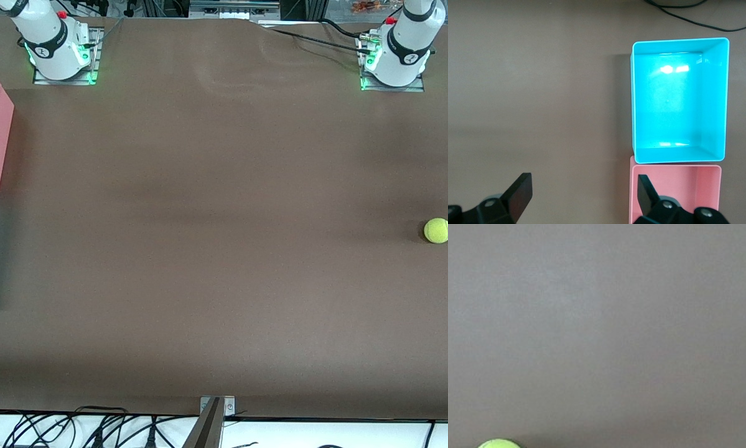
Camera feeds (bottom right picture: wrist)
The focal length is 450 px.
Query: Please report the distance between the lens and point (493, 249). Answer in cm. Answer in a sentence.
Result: From the viewpoint of this photo, point (493, 249) is 53.0 centimeters away.
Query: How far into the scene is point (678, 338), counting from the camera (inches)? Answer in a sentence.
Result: Point (678, 338) is at a depth of 21.7 inches.
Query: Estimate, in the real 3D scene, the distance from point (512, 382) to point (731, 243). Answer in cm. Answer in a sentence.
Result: The estimated distance from point (731, 243) to point (512, 382) is 30.9 centimeters.
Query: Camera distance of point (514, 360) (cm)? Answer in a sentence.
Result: In camera coordinates, point (514, 360) has a depth of 52.7 centimeters.
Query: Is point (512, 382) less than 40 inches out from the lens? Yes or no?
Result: yes
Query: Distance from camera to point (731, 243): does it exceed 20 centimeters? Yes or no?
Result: yes
